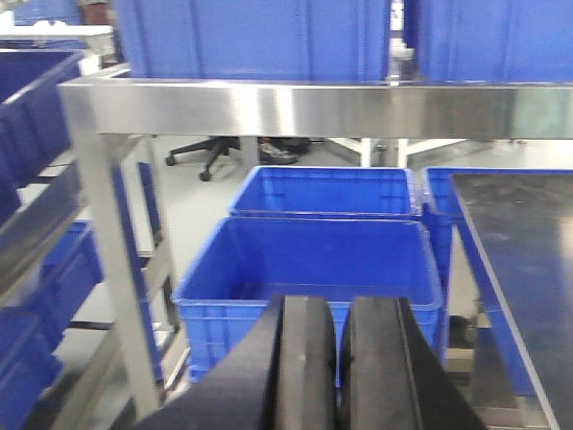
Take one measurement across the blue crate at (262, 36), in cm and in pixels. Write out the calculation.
Physical size ≈ 31.9 cm
Edges: (121, 36), (388, 36)
Size in the image = 388 − 121 = 267 px
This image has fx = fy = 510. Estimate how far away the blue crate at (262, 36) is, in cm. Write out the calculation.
Distance = focal length × physical size / size in the image = 510 × 31.9 / 267 = 60.9 cm
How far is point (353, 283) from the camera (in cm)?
115.8
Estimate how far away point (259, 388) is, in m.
0.08
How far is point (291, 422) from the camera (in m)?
0.08
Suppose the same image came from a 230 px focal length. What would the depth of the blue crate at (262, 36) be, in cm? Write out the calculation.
Distance = focal length × physical size / size in the image = 230 × 31.9 / 267 = 27.5 cm
